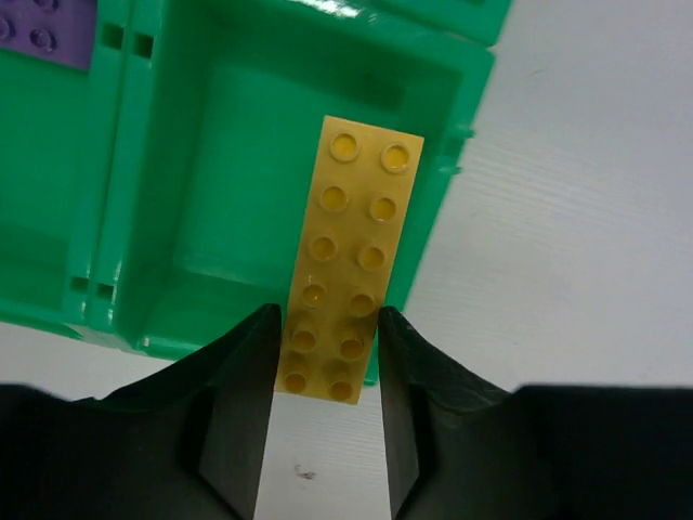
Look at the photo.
Does the yellow lego at (366, 165) appear on the left or right relative to the tool tip?
A. right
B. left
A.
From fingertips to the purple lego at (49, 29), what's the distance?
A. 85 mm
B. 334 mm
C. 169 mm
C.
How much reach is still needed along the approach axis to get level with the yellow lego at (366, 165)?
23 mm.
